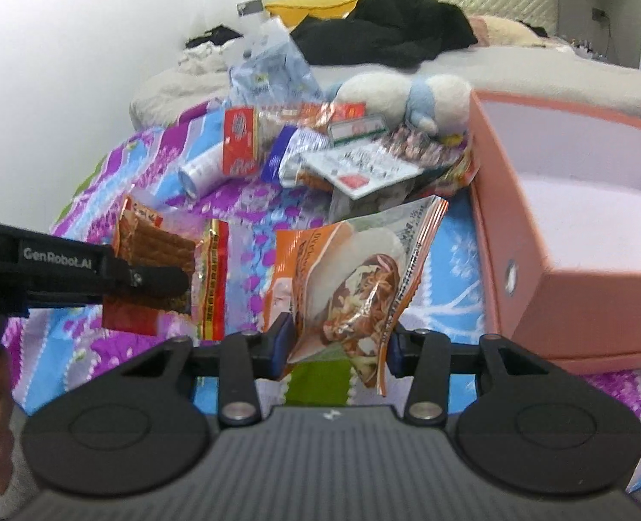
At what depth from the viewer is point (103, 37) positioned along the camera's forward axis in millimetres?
892

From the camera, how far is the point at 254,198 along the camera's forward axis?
42.7 centimetres

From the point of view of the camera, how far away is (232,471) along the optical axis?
4.2 centimetres

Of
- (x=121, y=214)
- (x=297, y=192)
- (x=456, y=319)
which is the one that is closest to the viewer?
(x=121, y=214)

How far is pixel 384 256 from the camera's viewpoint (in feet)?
0.40

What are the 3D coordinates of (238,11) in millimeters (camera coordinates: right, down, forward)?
(-565, -1621, 1571)

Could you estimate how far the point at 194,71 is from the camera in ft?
2.64

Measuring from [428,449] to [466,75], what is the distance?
0.72 meters

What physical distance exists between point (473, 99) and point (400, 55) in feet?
1.47

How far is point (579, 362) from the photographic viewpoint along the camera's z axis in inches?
6.53

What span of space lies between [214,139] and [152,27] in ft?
4.51

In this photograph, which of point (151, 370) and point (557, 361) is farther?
point (557, 361)

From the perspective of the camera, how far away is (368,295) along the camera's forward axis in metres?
0.12

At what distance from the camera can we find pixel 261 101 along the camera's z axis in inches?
19.08

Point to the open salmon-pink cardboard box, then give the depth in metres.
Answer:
(586, 286), 0.122 metres

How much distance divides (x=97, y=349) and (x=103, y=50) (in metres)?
1.40

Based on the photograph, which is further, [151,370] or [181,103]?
[181,103]

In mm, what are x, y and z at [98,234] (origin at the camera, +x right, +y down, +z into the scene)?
(-363, -37, 426)
